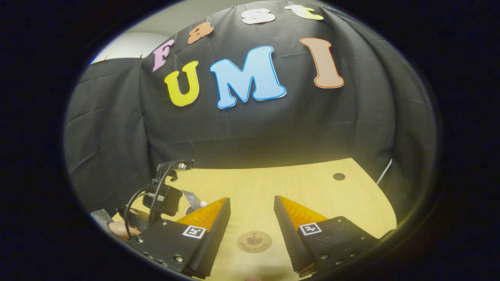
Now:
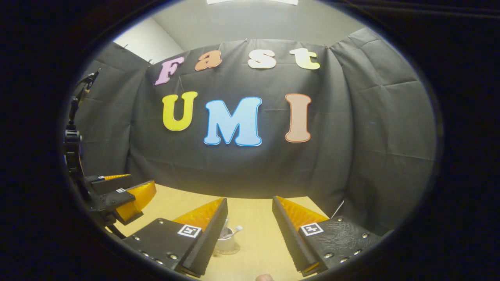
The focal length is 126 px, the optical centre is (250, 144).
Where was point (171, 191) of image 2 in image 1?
[193, 174]
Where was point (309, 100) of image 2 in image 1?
[328, 43]
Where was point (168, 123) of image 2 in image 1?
[177, 100]
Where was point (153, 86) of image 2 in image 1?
[152, 73]
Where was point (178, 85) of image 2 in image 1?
[176, 62]
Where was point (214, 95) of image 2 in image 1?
[216, 57]
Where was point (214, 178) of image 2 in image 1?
[239, 147]
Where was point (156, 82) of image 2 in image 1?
[153, 69]
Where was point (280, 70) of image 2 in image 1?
[282, 21]
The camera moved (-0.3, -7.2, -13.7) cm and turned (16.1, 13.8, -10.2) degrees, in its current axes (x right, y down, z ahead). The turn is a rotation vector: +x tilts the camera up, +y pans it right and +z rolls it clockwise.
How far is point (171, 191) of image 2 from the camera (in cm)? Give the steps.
In image 1: (193, 174)
Lens distortion: too large to triangulate
Estimated depth ≈ 66.1 cm
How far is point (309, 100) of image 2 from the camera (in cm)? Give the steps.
In image 1: (328, 43)
Lens distortion: too large to triangulate
Estimated depth ≈ 67.1 cm
